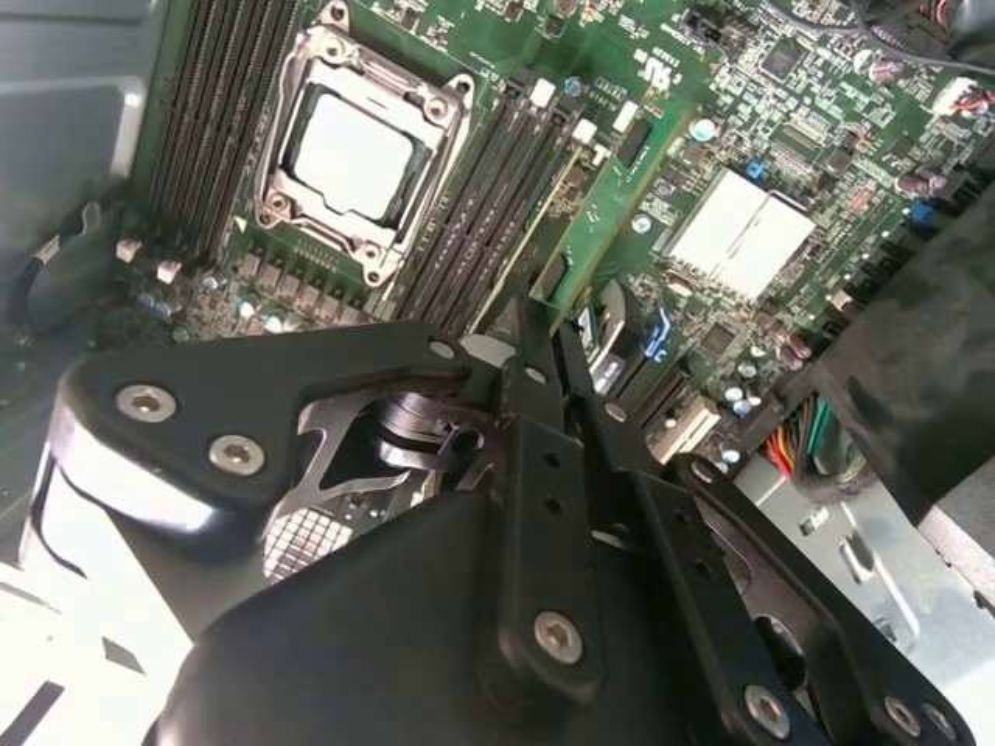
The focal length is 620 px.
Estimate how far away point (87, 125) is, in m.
0.244
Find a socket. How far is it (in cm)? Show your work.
Position in the image: (355, 153)
Edge pixels: (322, 243), (391, 61)
Apparent size = √((391 - 322)² + (243 - 61)²) = 195 px
Real size ≈ 8.4 cm
Depth = focal length · real size / apparent size = 620 · 8.4 / 195 = 26.7 cm
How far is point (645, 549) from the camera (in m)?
0.092
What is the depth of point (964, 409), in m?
0.186
